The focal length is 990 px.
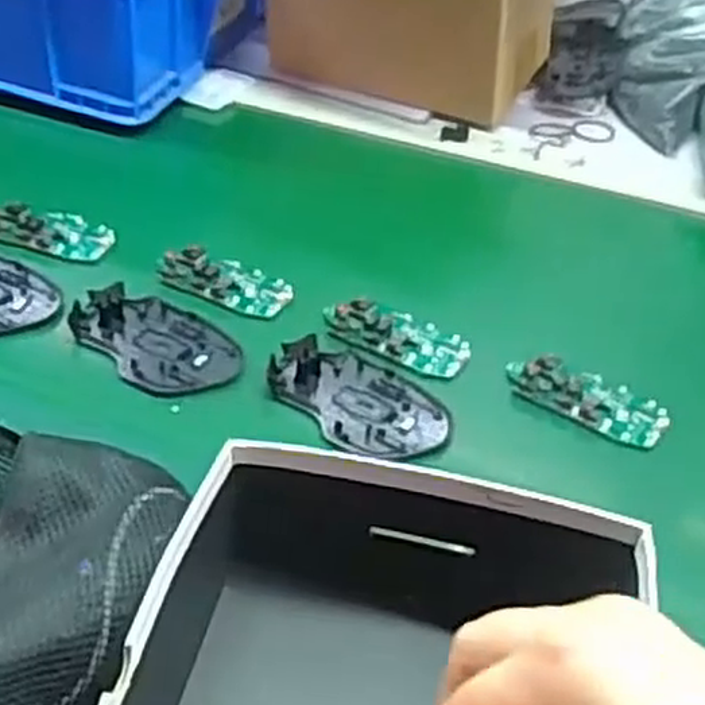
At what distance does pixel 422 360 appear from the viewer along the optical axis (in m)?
0.64

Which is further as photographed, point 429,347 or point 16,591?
point 429,347

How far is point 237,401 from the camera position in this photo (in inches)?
23.53

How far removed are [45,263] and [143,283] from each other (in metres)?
0.07

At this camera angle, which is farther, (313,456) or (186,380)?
(186,380)

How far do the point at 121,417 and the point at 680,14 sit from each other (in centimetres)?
63.3

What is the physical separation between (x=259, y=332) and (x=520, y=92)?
15.58 inches

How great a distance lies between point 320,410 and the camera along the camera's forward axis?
594 millimetres

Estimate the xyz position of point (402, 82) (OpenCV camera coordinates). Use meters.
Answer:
(0.042, -0.235, 0.888)

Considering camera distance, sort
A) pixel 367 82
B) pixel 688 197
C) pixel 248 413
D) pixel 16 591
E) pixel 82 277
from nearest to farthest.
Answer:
pixel 16 591
pixel 248 413
pixel 82 277
pixel 688 197
pixel 367 82

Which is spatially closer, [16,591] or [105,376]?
[16,591]

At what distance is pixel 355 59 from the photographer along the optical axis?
2.950 feet

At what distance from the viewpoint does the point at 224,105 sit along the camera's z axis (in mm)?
877

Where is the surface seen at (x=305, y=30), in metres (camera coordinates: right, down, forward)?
(-0.043, -0.284, 0.896)

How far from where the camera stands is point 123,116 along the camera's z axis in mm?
825

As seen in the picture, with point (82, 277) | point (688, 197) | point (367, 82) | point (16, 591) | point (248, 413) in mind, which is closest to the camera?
point (16, 591)

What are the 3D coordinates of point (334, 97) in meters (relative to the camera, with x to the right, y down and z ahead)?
(-0.017, -0.229, 0.911)

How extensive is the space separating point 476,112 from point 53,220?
37.1cm

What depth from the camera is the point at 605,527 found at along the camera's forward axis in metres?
0.43

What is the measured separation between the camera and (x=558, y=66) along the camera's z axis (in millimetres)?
923

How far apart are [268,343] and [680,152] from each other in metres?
0.42

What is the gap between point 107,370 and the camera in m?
0.61

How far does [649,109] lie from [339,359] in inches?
16.31
